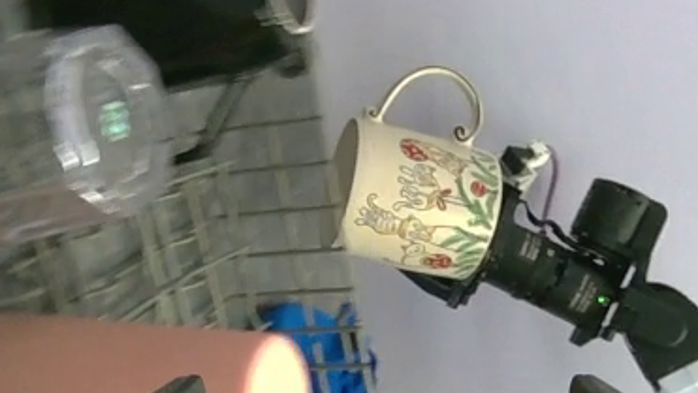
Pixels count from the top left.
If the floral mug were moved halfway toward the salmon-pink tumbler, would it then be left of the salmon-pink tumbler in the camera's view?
No
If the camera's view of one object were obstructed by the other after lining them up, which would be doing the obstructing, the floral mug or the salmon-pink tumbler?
The salmon-pink tumbler
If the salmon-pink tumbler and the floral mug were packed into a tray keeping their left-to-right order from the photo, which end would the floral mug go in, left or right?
Right
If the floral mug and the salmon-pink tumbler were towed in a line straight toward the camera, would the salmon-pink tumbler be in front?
Yes
